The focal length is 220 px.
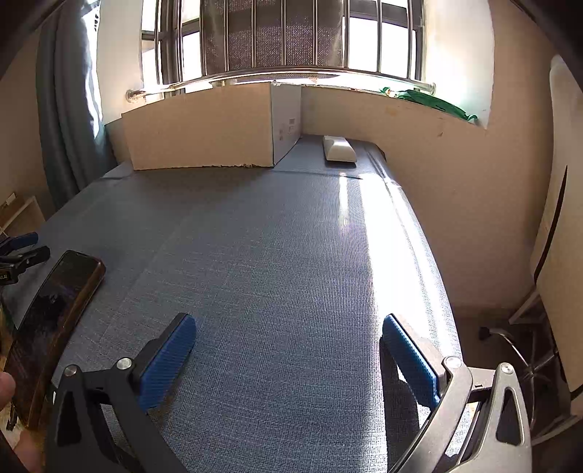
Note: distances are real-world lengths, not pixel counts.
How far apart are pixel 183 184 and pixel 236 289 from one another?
19.7 centimetres

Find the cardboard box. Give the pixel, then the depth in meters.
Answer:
[204,127], 0.264 meters

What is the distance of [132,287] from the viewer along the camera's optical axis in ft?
0.44

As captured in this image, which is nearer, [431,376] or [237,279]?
[431,376]

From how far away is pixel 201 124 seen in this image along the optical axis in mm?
260

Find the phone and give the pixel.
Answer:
(51, 320)

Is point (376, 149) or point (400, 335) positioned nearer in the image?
point (400, 335)

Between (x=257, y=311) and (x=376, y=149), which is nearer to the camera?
(x=257, y=311)

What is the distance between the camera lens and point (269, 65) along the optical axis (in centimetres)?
69.2

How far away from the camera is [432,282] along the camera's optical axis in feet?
0.45

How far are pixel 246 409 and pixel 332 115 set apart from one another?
0.53 metres

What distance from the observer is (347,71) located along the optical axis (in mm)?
640

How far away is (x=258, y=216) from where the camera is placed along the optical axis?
200mm

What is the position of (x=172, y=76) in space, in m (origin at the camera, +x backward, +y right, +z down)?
(-0.803, -0.614, -0.937)

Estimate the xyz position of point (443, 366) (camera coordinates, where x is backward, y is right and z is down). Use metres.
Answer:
(-0.062, 0.060, 0.044)

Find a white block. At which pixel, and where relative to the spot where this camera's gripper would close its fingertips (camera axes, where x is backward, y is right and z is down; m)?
[339, 147], offset (-0.169, 0.076, -0.189)

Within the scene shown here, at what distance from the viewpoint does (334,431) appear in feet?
0.24

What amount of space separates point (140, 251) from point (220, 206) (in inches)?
3.59

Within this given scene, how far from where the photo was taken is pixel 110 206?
234mm

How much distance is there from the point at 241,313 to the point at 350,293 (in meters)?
0.07
